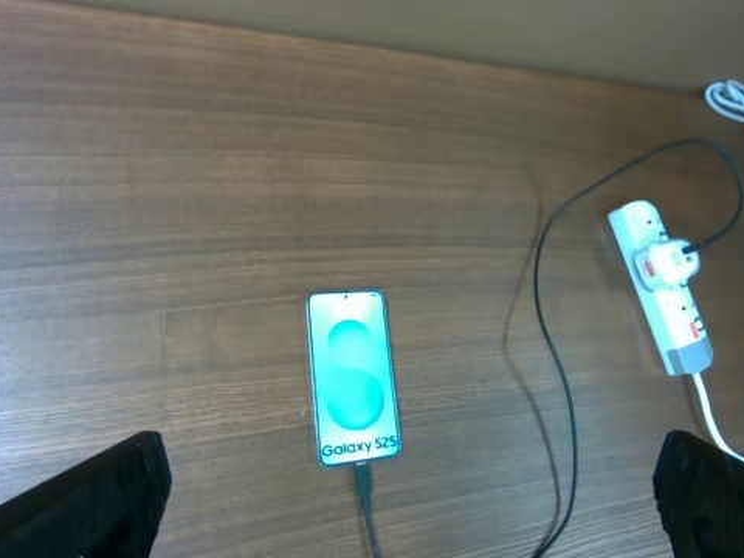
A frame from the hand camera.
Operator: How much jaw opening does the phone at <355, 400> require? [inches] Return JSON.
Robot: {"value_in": 2.7}
